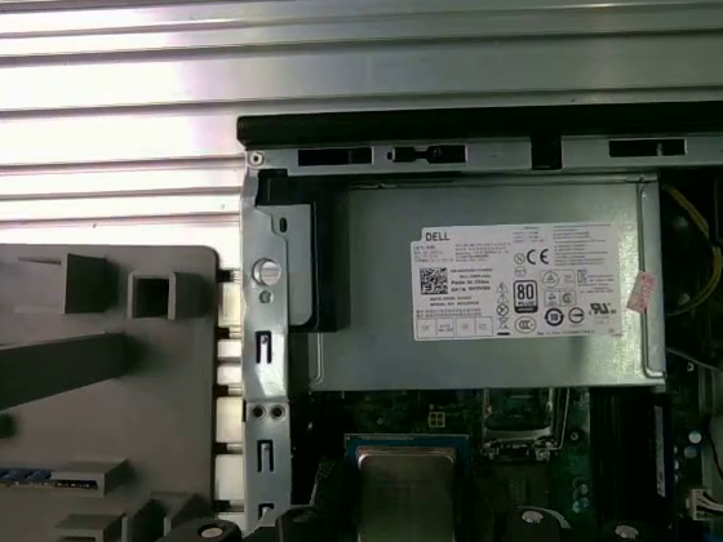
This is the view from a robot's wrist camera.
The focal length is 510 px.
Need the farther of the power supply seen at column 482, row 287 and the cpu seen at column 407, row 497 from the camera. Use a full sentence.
When the power supply seen at column 482, row 287 and the cpu seen at column 407, row 497 are compared by camera distance, the farther is the power supply.

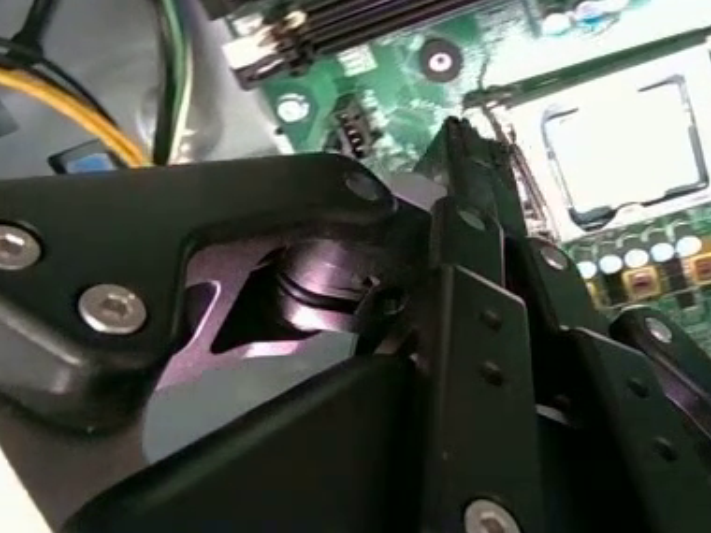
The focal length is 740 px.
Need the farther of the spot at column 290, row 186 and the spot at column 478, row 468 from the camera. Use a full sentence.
When the spot at column 290, row 186 and the spot at column 478, row 468 are compared by camera distance, the farther is the spot at column 290, row 186.

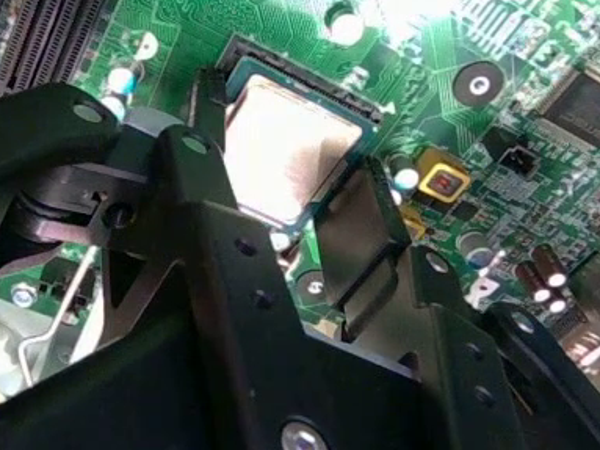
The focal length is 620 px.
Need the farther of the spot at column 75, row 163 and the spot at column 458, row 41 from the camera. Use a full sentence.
When the spot at column 75, row 163 and the spot at column 458, row 41 are compared by camera distance, the farther is the spot at column 458, row 41.

